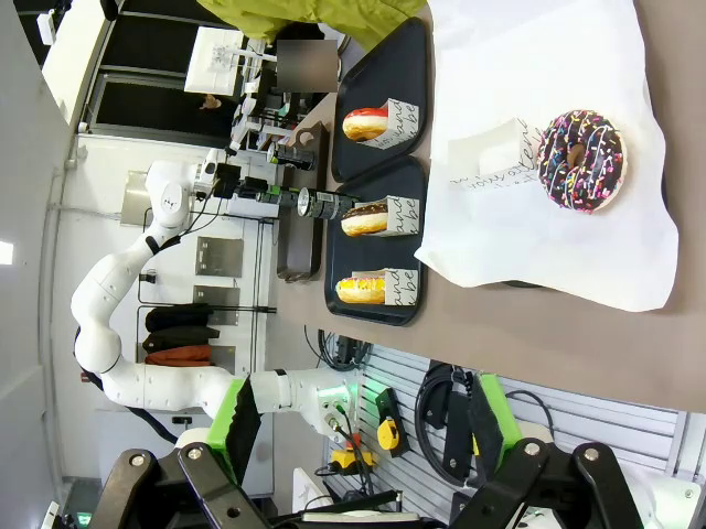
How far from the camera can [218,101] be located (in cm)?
349.4

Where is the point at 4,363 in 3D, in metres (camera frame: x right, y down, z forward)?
(-2.570, 0.647, 2.178)

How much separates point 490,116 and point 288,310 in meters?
0.754

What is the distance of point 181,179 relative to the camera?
0.896 meters

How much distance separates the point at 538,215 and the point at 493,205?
59 mm

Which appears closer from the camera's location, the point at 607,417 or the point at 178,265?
the point at 607,417

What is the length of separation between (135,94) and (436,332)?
4180 millimetres

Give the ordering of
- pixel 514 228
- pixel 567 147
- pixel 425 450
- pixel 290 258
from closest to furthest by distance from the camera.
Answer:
1. pixel 567 147
2. pixel 514 228
3. pixel 425 450
4. pixel 290 258

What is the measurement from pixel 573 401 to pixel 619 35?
424 mm

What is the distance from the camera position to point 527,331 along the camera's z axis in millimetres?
385

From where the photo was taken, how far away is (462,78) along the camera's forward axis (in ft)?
1.444

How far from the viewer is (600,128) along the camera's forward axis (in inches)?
10.24

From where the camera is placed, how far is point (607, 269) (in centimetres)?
28.9

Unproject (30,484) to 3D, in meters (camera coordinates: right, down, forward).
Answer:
(-2.690, 1.762, 2.289)

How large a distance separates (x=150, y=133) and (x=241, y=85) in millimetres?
1672

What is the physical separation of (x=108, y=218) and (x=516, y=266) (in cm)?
388.9

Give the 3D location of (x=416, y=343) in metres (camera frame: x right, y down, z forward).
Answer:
(0.098, 0.094, 0.557)

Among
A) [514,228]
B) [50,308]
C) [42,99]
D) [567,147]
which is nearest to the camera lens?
[567,147]

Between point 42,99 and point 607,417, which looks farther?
point 42,99

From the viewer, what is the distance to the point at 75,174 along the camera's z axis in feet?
10.555

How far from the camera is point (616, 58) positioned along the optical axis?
26.0 cm

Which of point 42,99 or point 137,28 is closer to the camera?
point 42,99

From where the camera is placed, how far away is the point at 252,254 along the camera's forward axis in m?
3.782
